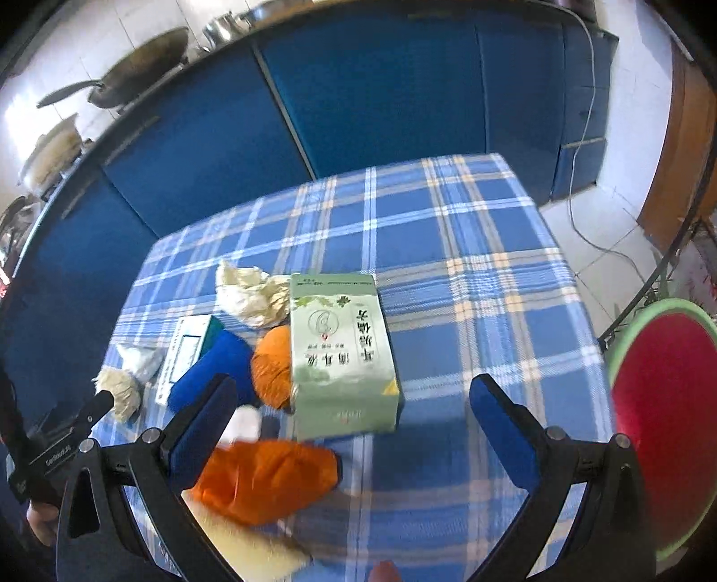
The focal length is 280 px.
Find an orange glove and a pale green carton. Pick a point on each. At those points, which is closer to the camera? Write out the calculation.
Orange glove: pixel (255, 484), depth: about 9.3 cm
Pale green carton: pixel (344, 391), depth: about 14.4 cm
Comparison: 9.3 < 14.4
Closer: orange glove
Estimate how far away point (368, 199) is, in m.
0.287
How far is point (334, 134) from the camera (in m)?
0.500
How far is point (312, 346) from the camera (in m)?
0.156
